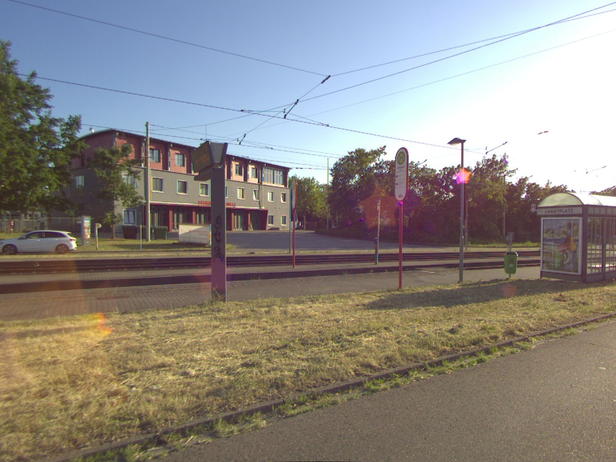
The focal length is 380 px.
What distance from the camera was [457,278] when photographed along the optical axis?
12.1m

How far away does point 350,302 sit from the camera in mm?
8139

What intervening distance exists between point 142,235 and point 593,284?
121 ft

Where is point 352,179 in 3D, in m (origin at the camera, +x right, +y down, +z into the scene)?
(6.92, -7.75, 59.14)

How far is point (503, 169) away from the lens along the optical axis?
6446 cm

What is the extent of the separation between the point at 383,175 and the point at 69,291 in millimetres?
65974

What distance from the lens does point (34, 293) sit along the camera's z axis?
384 inches

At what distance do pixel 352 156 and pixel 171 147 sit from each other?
28356mm

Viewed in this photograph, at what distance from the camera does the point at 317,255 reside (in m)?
23.7

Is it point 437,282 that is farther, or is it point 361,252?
point 361,252

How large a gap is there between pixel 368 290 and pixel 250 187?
59.0m

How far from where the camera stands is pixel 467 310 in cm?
712

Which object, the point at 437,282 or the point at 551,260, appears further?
the point at 551,260

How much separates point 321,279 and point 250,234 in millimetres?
37408

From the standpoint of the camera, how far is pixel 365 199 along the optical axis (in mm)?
56403

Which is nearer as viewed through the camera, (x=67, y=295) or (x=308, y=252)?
(x=67, y=295)

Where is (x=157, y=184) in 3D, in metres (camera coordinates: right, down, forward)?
(-20.29, -6.06, 51.67)

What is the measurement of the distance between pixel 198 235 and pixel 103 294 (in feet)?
87.4

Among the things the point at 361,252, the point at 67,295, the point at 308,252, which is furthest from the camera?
the point at 361,252

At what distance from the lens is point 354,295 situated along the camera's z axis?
352 inches

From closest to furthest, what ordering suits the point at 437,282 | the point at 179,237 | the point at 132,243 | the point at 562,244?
1. the point at 437,282
2. the point at 562,244
3. the point at 132,243
4. the point at 179,237

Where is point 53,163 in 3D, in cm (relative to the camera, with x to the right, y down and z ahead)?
(-2307, -591, 3509)

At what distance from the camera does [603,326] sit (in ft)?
20.0
